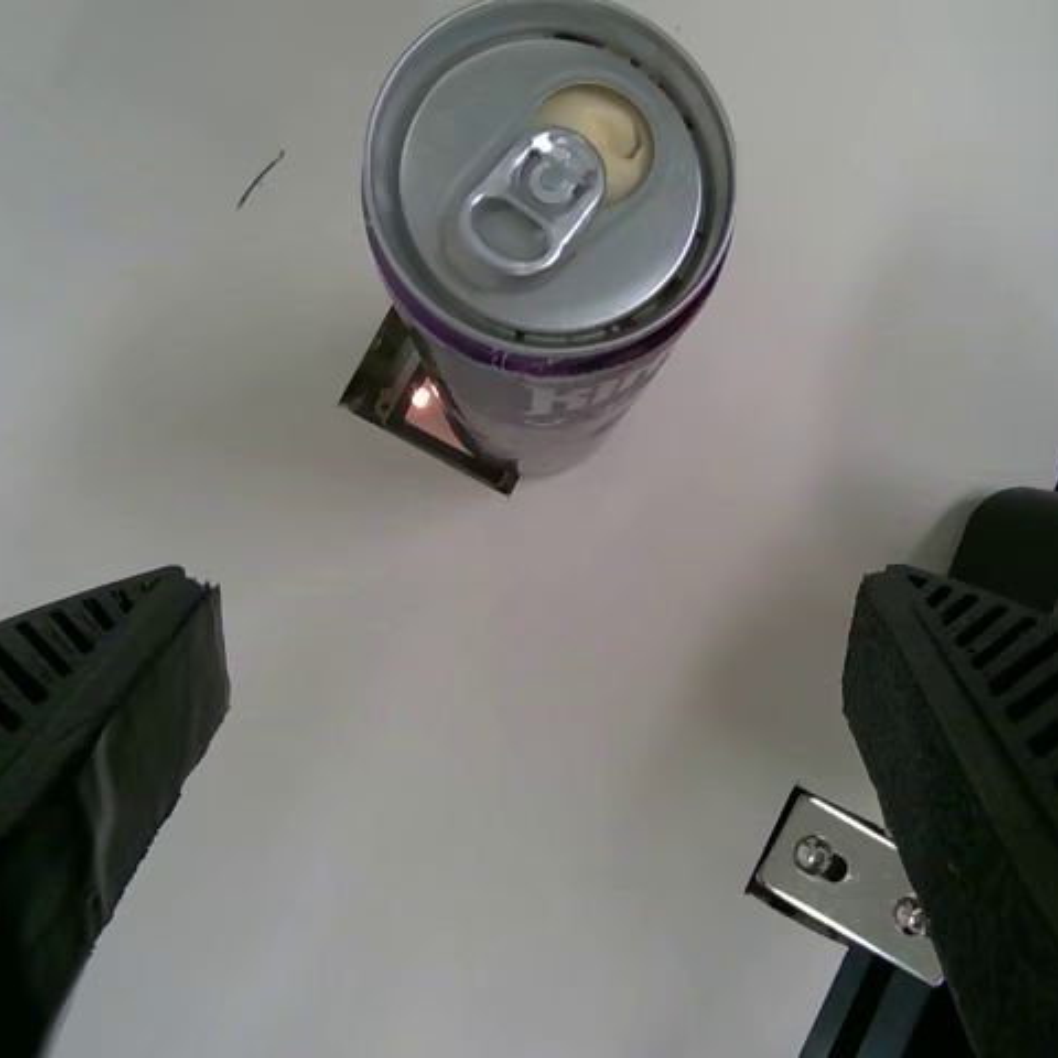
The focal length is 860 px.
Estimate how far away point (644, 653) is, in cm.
27.4
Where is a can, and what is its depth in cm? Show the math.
Location: (547, 177)
Edge pixels: (391, 296), (730, 136)
Size in pixels = √((730 − 391)² + (296 − 136)²) = 375 px
True size ≈ 5.7 cm
Depth = focal length × true size ÷ size in pixels = 860 × 5.7 ÷ 375 = 13.1 cm
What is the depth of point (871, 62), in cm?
29.0
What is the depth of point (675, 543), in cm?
27.7
